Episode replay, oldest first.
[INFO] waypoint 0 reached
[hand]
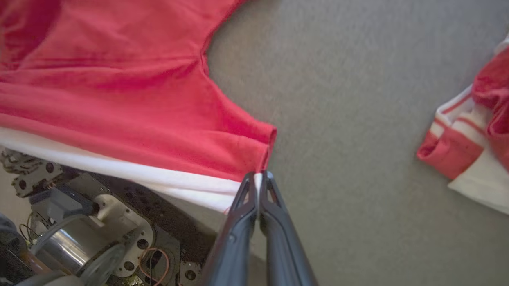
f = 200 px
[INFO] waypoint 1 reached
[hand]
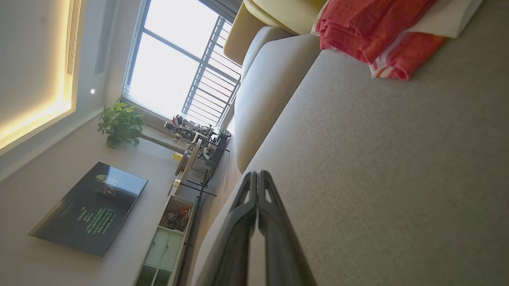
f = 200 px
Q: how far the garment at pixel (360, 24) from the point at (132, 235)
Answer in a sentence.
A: Going straight from the garment at pixel (360, 24) to the point at (132, 235) covers 300.0 cm.
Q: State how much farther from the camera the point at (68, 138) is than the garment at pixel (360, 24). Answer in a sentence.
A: Compared with the garment at pixel (360, 24), the point at (68, 138) is farther from the lens by 284.6 cm.
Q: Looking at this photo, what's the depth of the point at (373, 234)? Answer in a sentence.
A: The point at (373, 234) appears at a camera distance of 15.5 cm.
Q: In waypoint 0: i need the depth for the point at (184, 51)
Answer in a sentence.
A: The camera sees the point at (184, 51) at a depth of 20.6 cm.
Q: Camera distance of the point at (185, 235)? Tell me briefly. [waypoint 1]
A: The point at (185, 235) sits 236.0 cm from the camera.
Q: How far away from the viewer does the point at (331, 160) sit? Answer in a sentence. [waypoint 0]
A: The point at (331, 160) appears at a camera distance of 20.8 cm.
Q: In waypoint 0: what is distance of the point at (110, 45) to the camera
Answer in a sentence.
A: The point at (110, 45) appears at a camera distance of 20.3 cm.
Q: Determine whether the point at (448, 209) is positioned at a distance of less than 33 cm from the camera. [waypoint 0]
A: yes
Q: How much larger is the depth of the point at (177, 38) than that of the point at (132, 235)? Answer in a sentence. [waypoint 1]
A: The depth of the point at (177, 38) exceeds that of the point at (132, 235) by 140.6 cm.
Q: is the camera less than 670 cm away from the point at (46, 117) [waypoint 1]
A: yes
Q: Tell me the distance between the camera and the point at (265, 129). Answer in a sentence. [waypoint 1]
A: Measured from the camera, the point at (265, 129) is 71.5 cm away.
